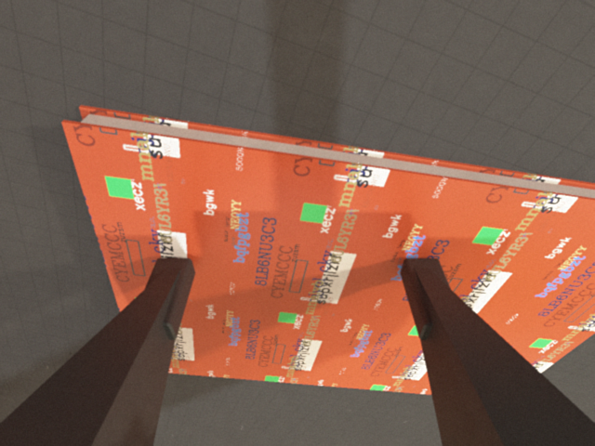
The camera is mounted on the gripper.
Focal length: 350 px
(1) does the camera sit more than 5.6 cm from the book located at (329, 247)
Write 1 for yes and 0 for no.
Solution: 1
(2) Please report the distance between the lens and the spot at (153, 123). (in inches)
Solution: 3.4 in
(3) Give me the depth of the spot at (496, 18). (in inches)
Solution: 2.8 in
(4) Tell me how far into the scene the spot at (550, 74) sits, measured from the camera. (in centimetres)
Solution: 7.9 cm
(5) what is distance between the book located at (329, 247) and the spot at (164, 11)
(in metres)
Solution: 0.070 m
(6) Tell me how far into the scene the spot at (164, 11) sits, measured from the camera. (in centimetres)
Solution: 7.1 cm
